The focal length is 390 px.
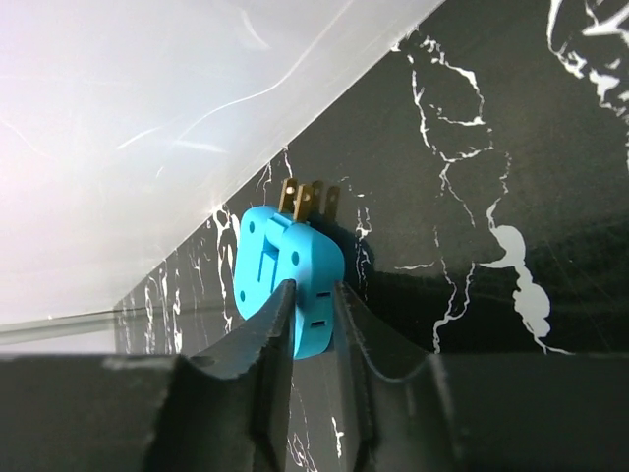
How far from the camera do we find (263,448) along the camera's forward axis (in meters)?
0.07

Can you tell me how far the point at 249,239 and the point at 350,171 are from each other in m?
0.06

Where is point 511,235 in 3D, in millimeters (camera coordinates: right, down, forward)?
(49, -1, 98)

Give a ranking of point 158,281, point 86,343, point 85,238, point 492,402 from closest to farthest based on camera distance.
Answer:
point 492,402 → point 85,238 → point 158,281 → point 86,343

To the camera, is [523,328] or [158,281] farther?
[158,281]

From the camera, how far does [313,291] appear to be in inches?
5.59

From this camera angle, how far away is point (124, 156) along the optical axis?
0.17 metres

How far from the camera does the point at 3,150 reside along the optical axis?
0.15m

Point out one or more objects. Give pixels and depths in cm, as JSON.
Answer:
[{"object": "light blue plug", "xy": [280, 265], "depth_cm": 15.7}]

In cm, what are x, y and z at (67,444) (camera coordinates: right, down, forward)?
(-1.9, 1.6, 2.9)

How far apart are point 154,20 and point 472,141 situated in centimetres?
9.3

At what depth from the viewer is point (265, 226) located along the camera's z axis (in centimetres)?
16.9

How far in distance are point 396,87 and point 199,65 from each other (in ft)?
0.21

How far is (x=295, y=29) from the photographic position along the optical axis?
0.382ft

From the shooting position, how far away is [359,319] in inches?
4.04

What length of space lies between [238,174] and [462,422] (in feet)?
0.64

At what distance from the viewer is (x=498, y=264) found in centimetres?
10.1

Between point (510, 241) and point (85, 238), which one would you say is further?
point (85, 238)
